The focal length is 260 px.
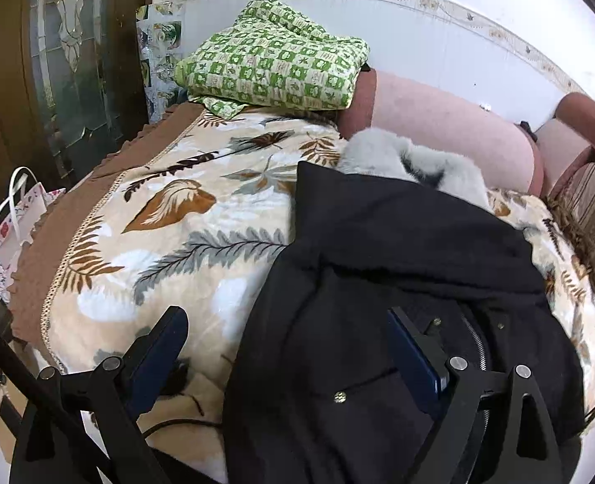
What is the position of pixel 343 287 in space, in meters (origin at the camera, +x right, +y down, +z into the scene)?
(0.050, 0.049, 0.274)

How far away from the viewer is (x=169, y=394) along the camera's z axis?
19.3 centimetres

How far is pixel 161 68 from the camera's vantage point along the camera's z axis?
0.730 metres

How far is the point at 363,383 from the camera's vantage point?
19.1cm

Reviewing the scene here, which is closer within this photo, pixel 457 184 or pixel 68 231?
pixel 68 231

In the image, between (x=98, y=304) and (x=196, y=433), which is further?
(x=98, y=304)

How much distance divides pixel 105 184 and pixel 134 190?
8.2cm

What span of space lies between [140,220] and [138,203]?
50mm

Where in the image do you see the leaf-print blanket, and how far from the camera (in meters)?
[170, 243], 0.321 meters

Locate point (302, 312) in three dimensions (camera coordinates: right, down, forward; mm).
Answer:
(5, 66, 237)

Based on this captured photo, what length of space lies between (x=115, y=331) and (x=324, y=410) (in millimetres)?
233

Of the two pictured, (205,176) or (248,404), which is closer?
(248,404)

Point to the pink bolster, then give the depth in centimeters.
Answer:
(446, 129), 62.5 centimeters

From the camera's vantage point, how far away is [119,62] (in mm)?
655

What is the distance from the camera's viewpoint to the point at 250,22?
2.075ft

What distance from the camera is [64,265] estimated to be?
0.850 feet

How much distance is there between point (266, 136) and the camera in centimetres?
57.3

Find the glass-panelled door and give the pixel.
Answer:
[73,62]

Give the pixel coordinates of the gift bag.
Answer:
[14,226]

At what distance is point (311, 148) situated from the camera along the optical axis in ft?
1.905

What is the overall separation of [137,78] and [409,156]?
1.078 m
